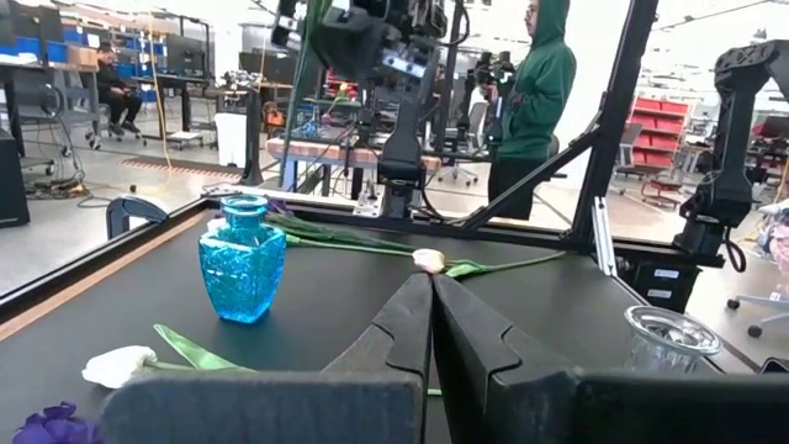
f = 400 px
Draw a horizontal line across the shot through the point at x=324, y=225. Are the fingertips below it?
yes
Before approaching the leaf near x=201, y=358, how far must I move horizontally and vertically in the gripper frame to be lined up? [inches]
6.9 in left and 6.4 in down
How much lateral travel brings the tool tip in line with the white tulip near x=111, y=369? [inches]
9.5 in left
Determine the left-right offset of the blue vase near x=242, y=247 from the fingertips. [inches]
6.3 in left
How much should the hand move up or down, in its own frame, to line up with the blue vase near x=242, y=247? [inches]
3.8 in down
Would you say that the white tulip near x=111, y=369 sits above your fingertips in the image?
no
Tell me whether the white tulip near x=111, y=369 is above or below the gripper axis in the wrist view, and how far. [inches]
6.4 in down
